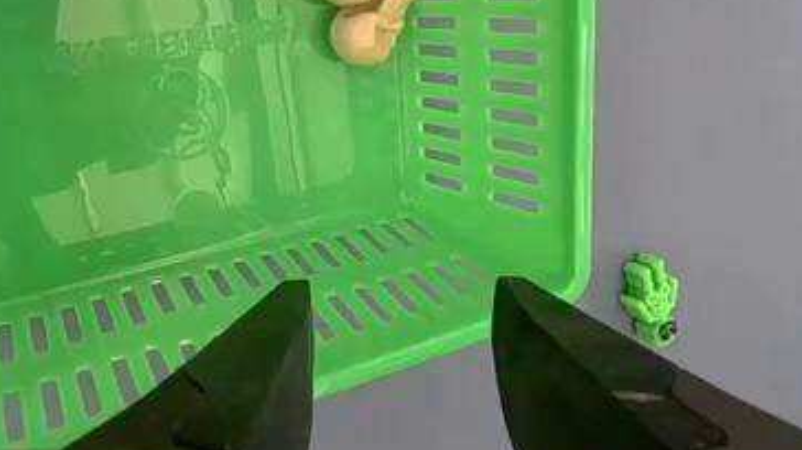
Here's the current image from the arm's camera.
Q1. In the gripper's frame, what is the left/right and up/down move toward the green basket seen at (31, 135)? Reply in plain English.
A1. Needs 3.1 inches left and 0.6 inches up to point at the green basket seen at (31, 135).

Q2. How far in front of the tool tip does the green basket seen at (31, 135) sit along the approach axis, ignoring sideways offset? Reply in plain English.
A2. About 2.3 inches.

